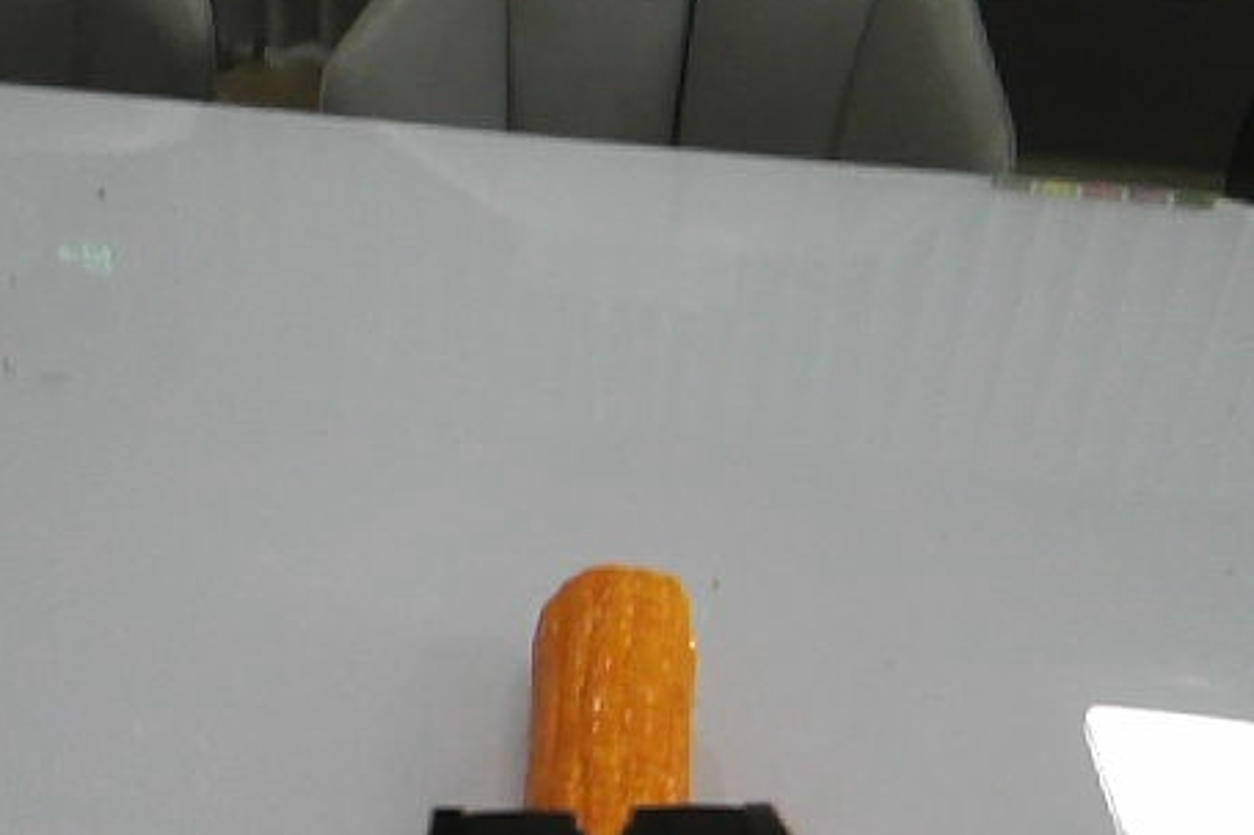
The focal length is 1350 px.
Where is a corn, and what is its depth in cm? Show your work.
Location: (610, 693)
Opposite edges: (531, 725), (693, 734)
Apparent size = √((693 - 531)² + (734 - 725)²) = 162 px
Actual size ≈ 4.0 cm
Depth = focal length × actual size / apparent size = 1350 × 4.0 / 162 = 33.3 cm
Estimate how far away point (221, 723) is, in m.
0.37
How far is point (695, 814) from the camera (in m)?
0.11
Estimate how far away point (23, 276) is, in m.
0.62
